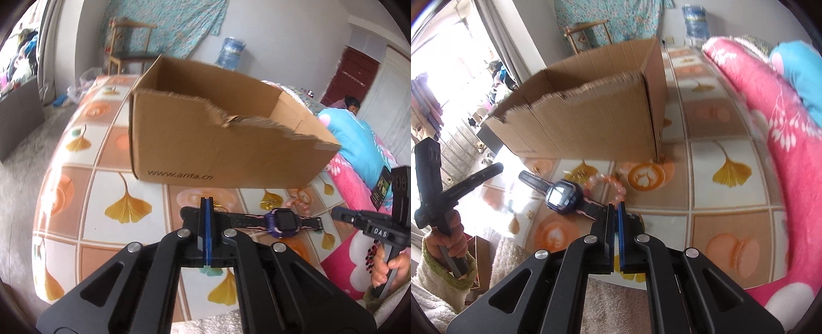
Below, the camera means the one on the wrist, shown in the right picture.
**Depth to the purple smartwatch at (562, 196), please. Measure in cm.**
It's about 18.2 centimeters away.

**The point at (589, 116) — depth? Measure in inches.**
Maybe 6.0 inches.

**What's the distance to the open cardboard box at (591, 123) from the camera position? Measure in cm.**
I'd estimate 16.2 centimeters.

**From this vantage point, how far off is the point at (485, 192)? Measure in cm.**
Depth: 27.6 centimeters.

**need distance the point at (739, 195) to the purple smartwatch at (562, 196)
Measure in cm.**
Around 20.3 centimeters, point to point.

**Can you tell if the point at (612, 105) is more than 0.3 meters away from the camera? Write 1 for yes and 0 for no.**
0

